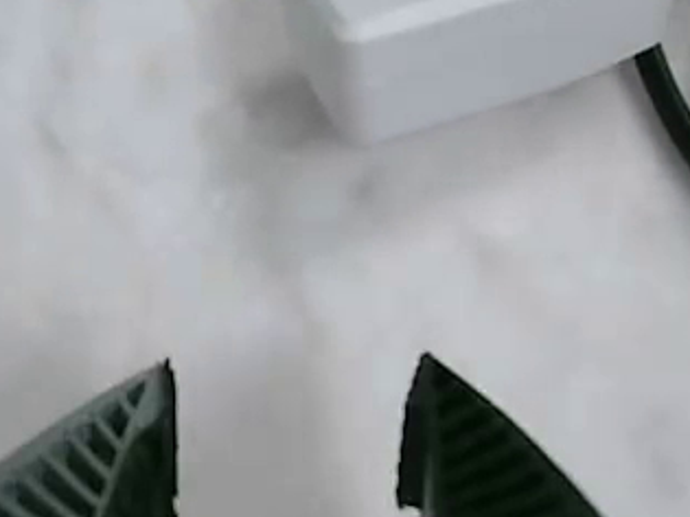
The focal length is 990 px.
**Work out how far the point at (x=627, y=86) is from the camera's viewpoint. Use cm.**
13.9 cm.

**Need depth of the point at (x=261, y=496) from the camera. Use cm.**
13.7 cm.

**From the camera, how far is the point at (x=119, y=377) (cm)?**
14.0 cm.

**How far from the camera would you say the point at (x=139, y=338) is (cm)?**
14.1 cm.

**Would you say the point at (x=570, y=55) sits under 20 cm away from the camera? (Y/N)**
Y.

